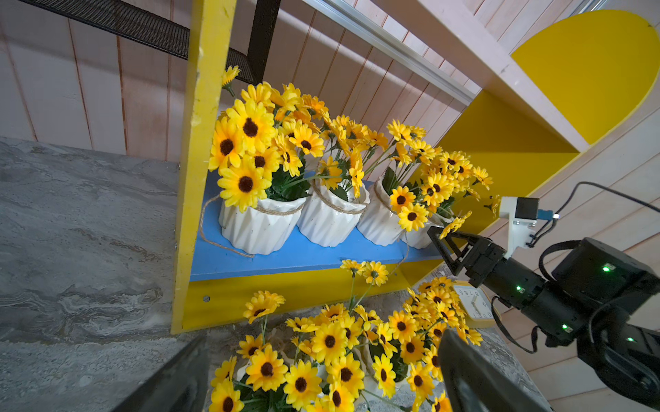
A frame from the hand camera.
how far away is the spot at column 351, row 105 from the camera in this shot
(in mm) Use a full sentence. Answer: The range from the camera to the spot at column 351, row 105 is 568 millimetres.
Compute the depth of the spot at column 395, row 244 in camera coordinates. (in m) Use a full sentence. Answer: Seen from the camera, the spot at column 395, row 244 lies at a depth of 0.419 metres.
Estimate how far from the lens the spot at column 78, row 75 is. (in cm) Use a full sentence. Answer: In camera coordinates, the spot at column 78, row 75 has a depth of 35.9 centimetres.
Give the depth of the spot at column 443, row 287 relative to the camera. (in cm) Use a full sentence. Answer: Measured from the camera, the spot at column 443, row 287 is 38.4 centimetres away.
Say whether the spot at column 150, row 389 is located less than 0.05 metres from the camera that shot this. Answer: No.
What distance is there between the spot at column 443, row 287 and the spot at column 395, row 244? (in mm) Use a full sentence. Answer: The segment joining the spot at column 443, row 287 and the spot at column 395, row 244 has a length of 99 millimetres.
